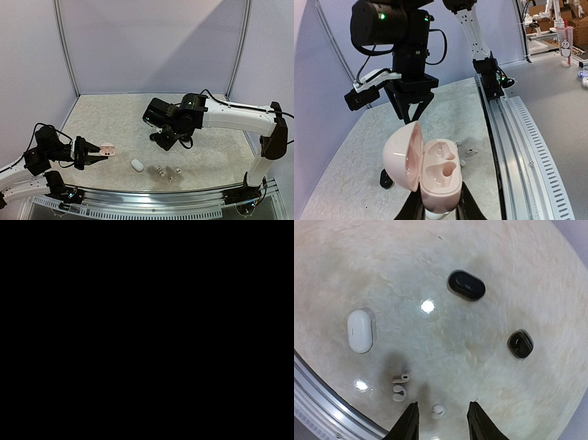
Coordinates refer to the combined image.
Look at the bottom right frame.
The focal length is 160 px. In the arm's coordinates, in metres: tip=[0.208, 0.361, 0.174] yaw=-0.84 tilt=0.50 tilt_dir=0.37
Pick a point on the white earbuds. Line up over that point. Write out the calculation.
White earbuds: pixel (438, 410)
Where the gripper would land: (424, 365)
Offset right in the picture: about 0.020 m
Offset up in the picture: about -0.084 m
Picture right, in the arm's axes = (cos(yaw), sin(yaw)) = (cos(-0.84), sin(-0.84)) = (0.667, -0.745)
Picture up, in the arm's axes = (-sin(yaw), cos(yaw)) = (0.745, 0.667)
Move = offset right * picture right + offset up * picture up = 0.020 * (0.667, -0.745) + (-0.084) * (0.745, 0.667) = (-0.049, -0.071) m
New position = tip + move = (0.208, 0.361) + (-0.049, -0.071) = (0.159, 0.290) m
Length of the move = sqrt((-0.049)^2 + (-0.071)^2) = 0.086 m
Lined up before the move (within 0.02 m)? 0.086 >= 0.02, so no
